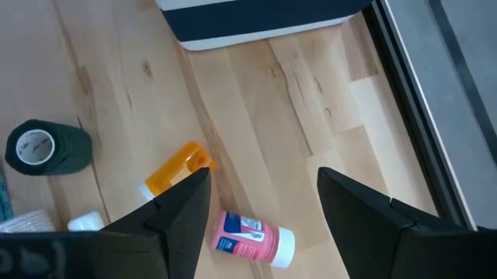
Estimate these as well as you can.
Could the gripper sweep through the whole left half of the photo and hit the black tape roll? Answer in JSON. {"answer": "yes"}
An instruction says 'move ___ from the black tape roll to reach the pink-labelled bottle seen at column 252, row 238' in the camera's view. Which word would make it wrong, right or left? Answer in JSON. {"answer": "left"}
